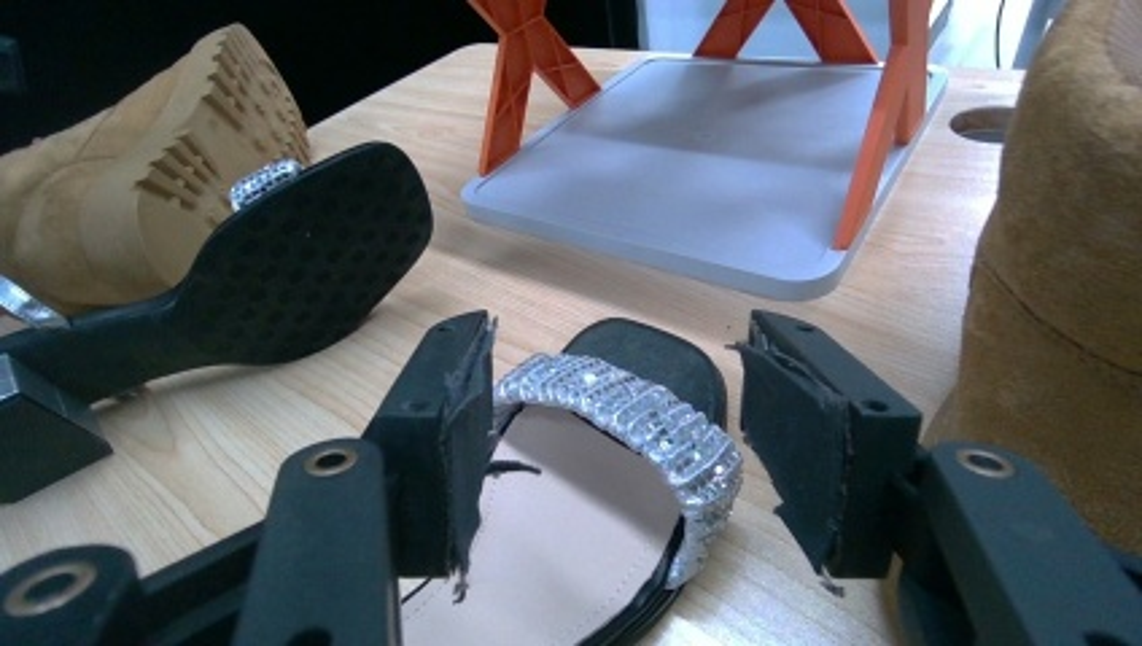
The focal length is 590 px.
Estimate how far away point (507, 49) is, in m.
0.387
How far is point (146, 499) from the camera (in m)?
0.255
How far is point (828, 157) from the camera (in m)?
0.341
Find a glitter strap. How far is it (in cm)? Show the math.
Location: (580, 383)
Endpoints: (542, 356), (717, 531)
Size in the image = sqrt((717 - 542)^2 + (531 - 356)^2) = 247 px
Real size ≈ 8.5 cm
Depth = focal length * real size / size in the image = 590 * 8.5 / 247 = 20.3 cm
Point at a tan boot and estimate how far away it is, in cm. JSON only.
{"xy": [117, 187], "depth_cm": 30.8}
